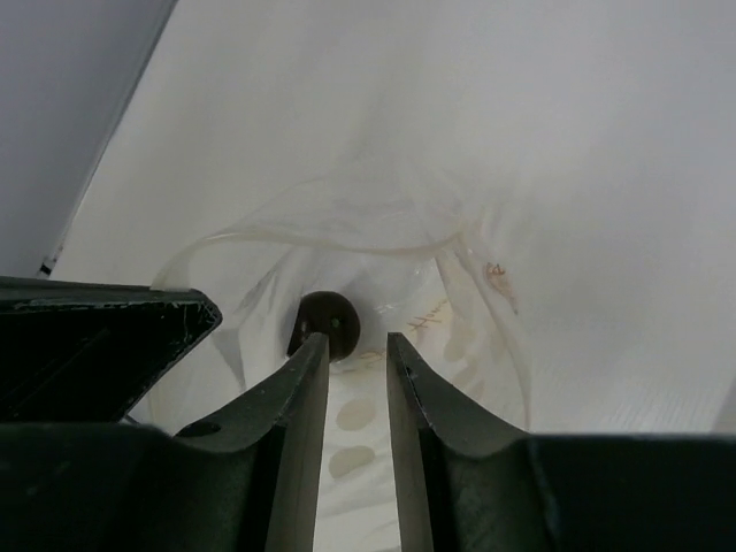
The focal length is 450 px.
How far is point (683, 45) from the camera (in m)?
0.356
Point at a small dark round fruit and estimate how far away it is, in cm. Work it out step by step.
Pixel: (326, 313)
Edges: (296, 321), (358, 330)
Size in pixels = sqrt((358 - 296)^2 + (330 - 321)^2) = 63 px
Physical size: about 5.4 cm
Depth = focal length * physical size / size in pixels = 450 * 5.4 / 63 = 38.6 cm
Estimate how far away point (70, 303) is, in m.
0.133
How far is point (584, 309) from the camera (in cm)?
35.4
